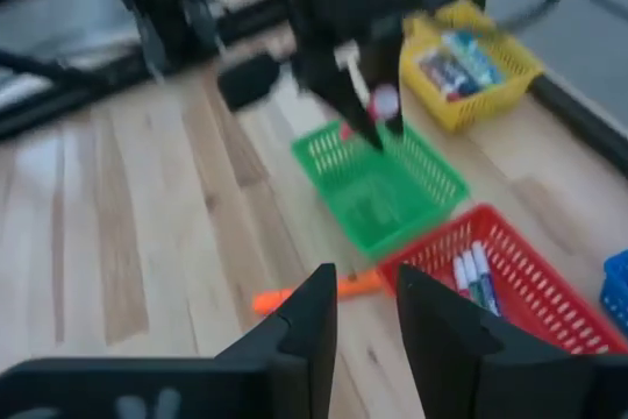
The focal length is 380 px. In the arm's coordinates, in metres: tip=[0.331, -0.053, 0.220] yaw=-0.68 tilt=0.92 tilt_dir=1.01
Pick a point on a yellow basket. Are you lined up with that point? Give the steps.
Yellow basket: at (475, 63)
Spot straight below the gripper: (388, 384)
Gap right in the picture ≈ 0.127 m
Gap up in the picture ≈ 0.338 m
Picture right, in the arm's axes = (cos(yaw), sin(yaw)) = (cos(-0.68), sin(-0.68)) = (0.778, -0.629)
Picture up, in the arm's axes = (-sin(yaw), cos(yaw)) = (0.629, 0.778)
Move = gap right · picture right + gap up · picture up = 0.127 · (0.778, -0.629) + 0.338 · (0.629, 0.778) = (0.311, 0.183) m
Target = tip + move = (0.331, -0.053) + (0.311, 0.183) = (0.642, 0.130) m
Distance to move = √(0.311² + 0.183²) = 0.361 m
Lined up (within 0.02 m)? 0.361 ≥ 0.02, so no
